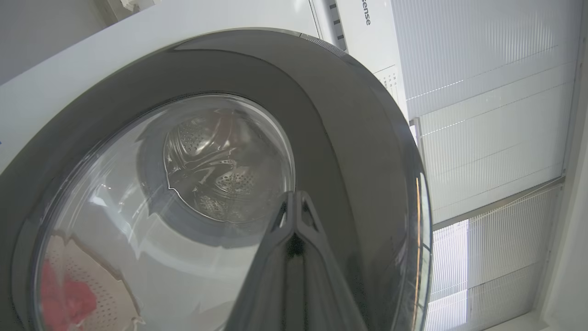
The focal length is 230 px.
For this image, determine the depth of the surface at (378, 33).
33.2 cm

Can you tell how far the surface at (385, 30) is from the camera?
33.1 cm

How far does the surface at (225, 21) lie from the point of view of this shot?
31.4 cm

